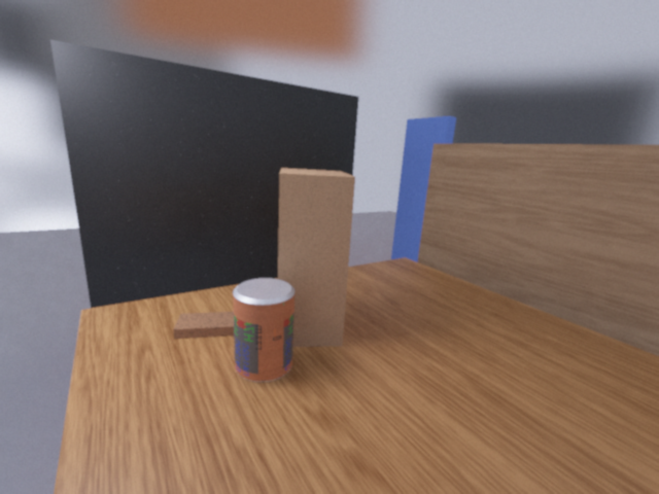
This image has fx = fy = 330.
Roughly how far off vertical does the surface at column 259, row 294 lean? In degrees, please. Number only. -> 89
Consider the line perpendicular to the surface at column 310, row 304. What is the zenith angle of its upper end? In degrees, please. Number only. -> 90
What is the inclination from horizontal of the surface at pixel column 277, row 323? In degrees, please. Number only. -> 90
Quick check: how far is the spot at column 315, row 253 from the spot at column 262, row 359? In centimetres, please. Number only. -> 14.8
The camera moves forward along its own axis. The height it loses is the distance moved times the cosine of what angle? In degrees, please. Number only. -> 74
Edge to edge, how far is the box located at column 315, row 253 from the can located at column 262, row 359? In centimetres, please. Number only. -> 0.8
